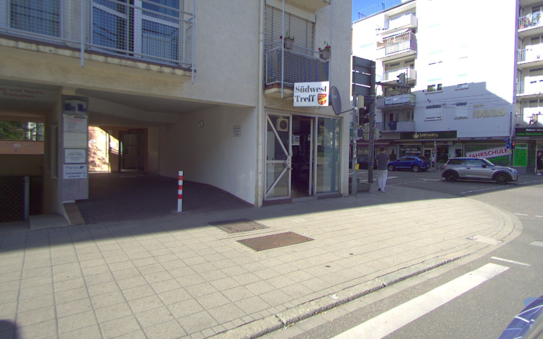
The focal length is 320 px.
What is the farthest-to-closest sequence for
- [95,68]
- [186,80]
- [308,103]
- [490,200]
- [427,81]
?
[427,81] → [490,200] → [308,103] → [186,80] → [95,68]

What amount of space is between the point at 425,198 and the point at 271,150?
543 cm

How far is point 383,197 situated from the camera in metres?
11.0

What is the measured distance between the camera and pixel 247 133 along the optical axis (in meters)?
8.94

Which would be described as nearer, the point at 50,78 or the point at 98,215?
the point at 50,78

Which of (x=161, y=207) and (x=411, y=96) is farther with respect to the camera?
(x=411, y=96)

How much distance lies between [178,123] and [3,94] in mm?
5891

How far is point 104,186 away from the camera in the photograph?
391 inches

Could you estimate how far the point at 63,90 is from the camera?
7095mm

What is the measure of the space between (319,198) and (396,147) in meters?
30.9

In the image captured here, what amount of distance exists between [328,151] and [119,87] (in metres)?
6.51

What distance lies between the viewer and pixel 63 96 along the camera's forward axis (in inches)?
279

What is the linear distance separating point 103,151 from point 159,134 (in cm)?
479

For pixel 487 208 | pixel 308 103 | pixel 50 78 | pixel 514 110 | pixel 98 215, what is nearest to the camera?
pixel 50 78

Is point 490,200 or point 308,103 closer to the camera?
point 308,103

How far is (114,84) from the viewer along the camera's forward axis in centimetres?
637

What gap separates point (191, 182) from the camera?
37.8ft

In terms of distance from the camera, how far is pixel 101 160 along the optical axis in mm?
17199

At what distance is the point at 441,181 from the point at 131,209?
56.7 feet

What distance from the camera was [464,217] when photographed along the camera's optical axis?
26.0 ft

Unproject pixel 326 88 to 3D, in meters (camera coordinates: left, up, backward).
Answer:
(-1.40, 1.98, -8.17)

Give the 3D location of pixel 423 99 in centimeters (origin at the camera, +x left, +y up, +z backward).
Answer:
(-1623, 717, -3442)

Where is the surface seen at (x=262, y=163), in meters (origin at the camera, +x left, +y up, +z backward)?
(0.25, 0.15, -8.77)
